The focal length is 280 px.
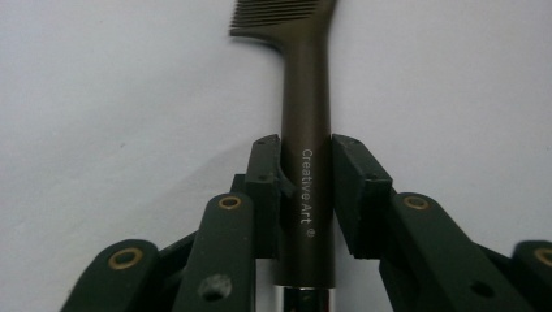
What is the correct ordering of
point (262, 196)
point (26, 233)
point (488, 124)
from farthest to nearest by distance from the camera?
point (488, 124) → point (26, 233) → point (262, 196)

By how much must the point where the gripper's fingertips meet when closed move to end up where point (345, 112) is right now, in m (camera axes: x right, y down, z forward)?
(0.020, -0.021, 0.012)

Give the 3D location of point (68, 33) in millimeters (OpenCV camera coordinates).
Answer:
(-96, -57, 130)

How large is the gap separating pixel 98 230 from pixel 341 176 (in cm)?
8.8

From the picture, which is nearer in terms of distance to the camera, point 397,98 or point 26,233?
point 26,233

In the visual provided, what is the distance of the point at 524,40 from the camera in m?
0.14

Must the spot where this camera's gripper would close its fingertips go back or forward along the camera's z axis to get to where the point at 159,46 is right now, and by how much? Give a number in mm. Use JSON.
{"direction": "forward", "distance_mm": 19}

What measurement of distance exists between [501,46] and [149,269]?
0.18 metres

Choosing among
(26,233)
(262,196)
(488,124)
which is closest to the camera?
(262,196)

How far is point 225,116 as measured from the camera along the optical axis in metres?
0.12

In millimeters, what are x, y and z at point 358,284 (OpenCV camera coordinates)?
(29, 45, 100)

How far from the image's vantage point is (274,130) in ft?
0.39

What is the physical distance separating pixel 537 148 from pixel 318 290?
0.12m

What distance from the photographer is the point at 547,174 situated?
0.12 m

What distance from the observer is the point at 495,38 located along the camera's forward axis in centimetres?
14.2

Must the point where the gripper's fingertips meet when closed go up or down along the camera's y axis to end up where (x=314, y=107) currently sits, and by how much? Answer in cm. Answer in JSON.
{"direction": "up", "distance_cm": 1.9}

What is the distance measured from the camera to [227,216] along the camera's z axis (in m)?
0.07

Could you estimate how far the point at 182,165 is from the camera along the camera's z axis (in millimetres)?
111

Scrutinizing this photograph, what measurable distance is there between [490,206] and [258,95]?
0.344 ft

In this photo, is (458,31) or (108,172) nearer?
(108,172)

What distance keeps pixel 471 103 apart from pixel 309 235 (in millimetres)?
103

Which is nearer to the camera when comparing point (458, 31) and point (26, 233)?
point (26, 233)

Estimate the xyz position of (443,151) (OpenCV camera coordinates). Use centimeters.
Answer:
(7.1, -0.2, 11.9)

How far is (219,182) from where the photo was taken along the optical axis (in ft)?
0.36

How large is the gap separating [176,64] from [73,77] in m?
0.04

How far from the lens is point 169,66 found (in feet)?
0.42

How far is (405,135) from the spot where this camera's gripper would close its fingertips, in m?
0.05
